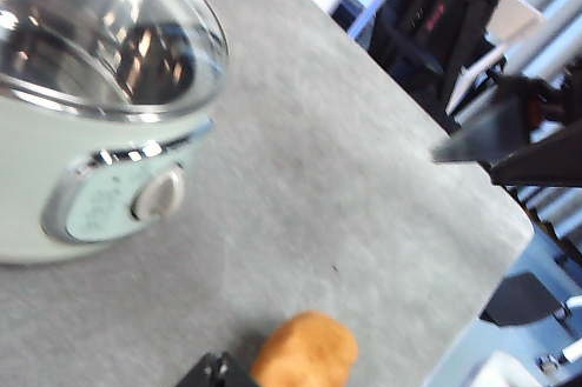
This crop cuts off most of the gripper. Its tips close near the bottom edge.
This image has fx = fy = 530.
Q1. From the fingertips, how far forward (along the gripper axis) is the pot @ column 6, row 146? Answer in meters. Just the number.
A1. 0.133

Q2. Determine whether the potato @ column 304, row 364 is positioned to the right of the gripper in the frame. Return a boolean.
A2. true

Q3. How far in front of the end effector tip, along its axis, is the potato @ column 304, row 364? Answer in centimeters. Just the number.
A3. 18.8

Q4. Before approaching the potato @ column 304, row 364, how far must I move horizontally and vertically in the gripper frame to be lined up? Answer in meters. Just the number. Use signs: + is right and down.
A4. 0.057, 0.112

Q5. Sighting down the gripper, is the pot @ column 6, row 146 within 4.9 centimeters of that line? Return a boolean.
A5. false

